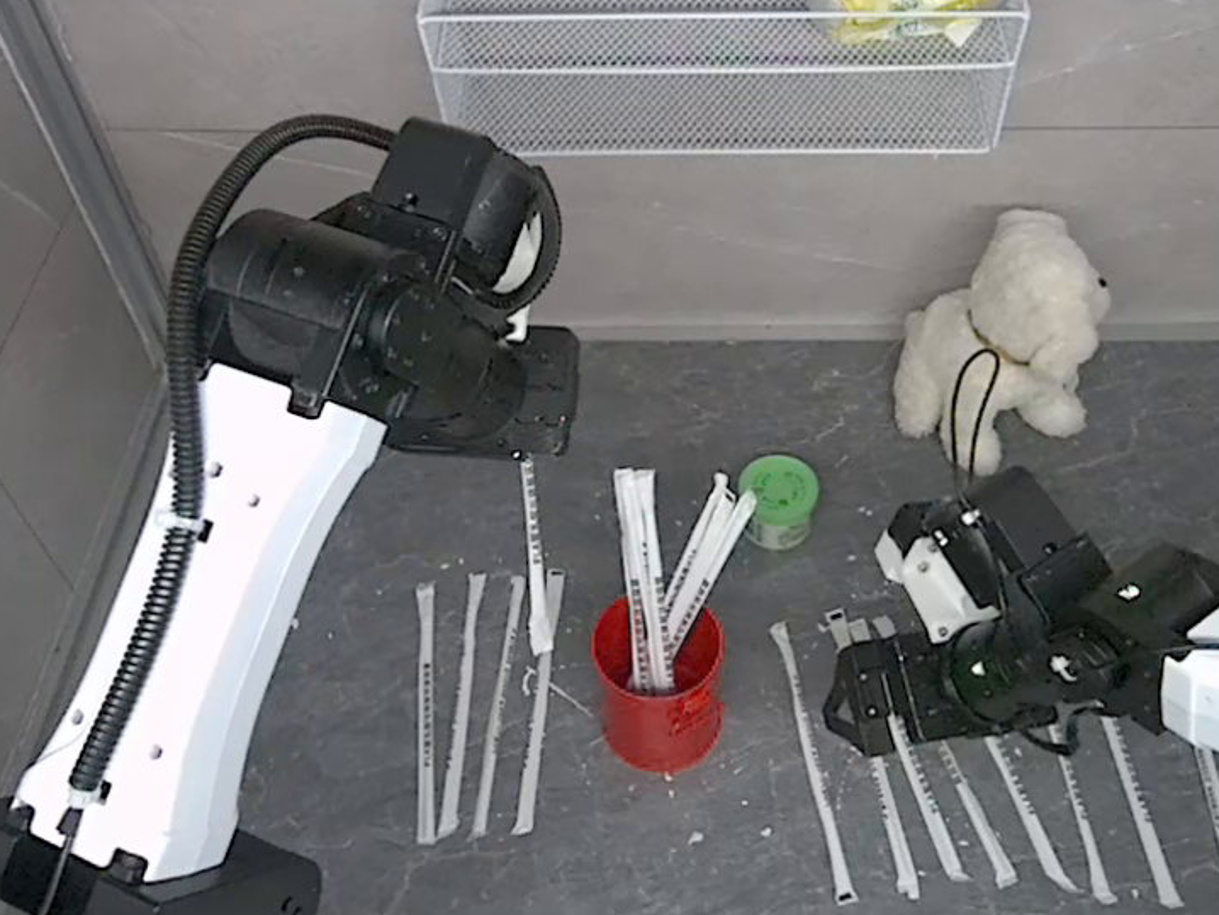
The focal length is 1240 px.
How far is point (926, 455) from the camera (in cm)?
113.8
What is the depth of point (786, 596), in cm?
104.4
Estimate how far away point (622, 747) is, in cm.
94.6
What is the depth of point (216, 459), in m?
0.44
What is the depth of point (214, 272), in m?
0.46
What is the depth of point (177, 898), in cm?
42.9
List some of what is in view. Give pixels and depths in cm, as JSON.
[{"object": "wrapped white straw eleventh", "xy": [471, 635], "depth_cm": 100.8}, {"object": "green lid jar", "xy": [786, 488], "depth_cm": 105.1}, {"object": "white plush dog toy", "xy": [1031, 306], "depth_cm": 99.3}]
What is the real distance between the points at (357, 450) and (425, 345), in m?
0.05
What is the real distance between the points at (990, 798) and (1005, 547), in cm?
35.1
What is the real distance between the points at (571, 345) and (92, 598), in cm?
70.5
